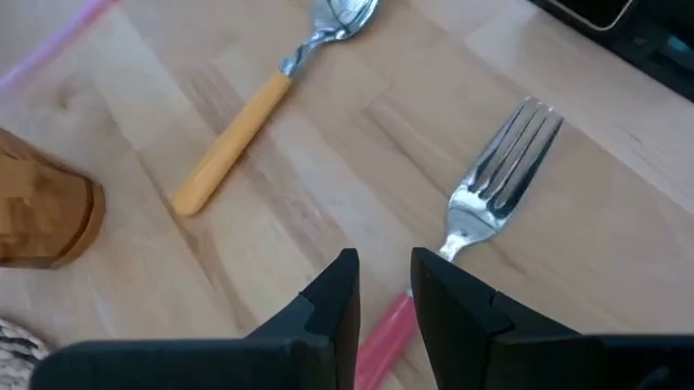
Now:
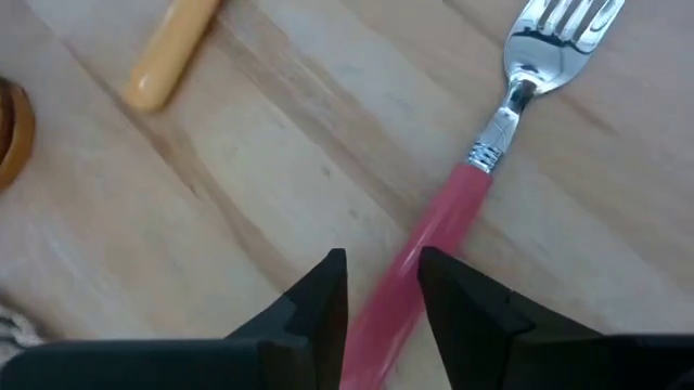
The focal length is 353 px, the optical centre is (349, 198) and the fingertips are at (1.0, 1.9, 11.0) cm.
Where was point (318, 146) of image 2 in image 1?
[304, 256]
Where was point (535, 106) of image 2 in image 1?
[468, 247]
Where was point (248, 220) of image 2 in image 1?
[245, 306]
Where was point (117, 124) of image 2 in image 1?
[164, 222]
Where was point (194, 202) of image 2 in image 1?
[209, 289]
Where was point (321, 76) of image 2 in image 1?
[315, 203]
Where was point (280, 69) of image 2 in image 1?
[286, 195]
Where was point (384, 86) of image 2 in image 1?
[359, 217]
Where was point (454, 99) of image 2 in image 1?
[410, 233]
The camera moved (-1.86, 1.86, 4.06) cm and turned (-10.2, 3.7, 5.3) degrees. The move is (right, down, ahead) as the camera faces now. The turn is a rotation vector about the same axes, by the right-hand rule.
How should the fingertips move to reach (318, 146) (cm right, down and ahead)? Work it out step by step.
Same point in image 1: (304, 256)
Lens distortion: small
Without the rotation = (304, 256) rotated by (10.2, -3.7, -5.3) degrees = (284, 198)
Parallax in y = 198 - 146 = 52 px
Pixels from centre = 198 - 198 = 0 px
Depth = (focal length * move down - pixels from centre * move ahead) / parallax = (353 * 1.86 - 0 * 4.06) / 52 = (656.58 - 0) / 52 = 656.58 / 52 = 12.6 cm
Right of the camera = (x - centre x) * depth / focal length = (318 - 349) * 12.6 / 353 = -1.1 cm
Down from the camera = (y - centre y) * depth / focal length = (146 - 198) * 12.6 / 353 = -1.9 cm
From the fingertips = (right, down, depth) - fingertips = (-1.1, -1.9, 12.6) - (1.0, 1.9, 11.0) = (-2.1, -3.8, 1.6) cm
Would the fingertips close on that exact spot? no
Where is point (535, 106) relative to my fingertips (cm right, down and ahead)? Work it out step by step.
Same point in image 1: (468, 247)
Lens distortion: small
Without the rotation = (468, 247) rotated by (10.2, -3.7, -5.3) degrees = (443, 174)
Parallax in x = 443 - 535 = -92 px
Pixels from centre = 443 - 349 = 94 px
Depth = (focal length * move right - pixels from centre * move ahead) / parallax = (353 * (-1.86) - 94 * 4.06) / (-92) = (-656.58 - 381.64) / (-92) = -1038.22 / (-92) = 11.3 cm
Right of the camera = (x - centre x) * depth / focal length = (535 - 349) * 11.3 / 353 = 6.0 cm
Down from the camera = (y - centre y) * depth / focal length = (106 - 198) * 11.3 / 353 = -2.9 cm
From the fingertips = (right, down, depth) - fingertips = (6.0, -2.9, 11.3) - (1.0, 1.9, 11.0) = (5.0, -4.8, 0.3) cm
Would the fingertips close on that exact spot? no
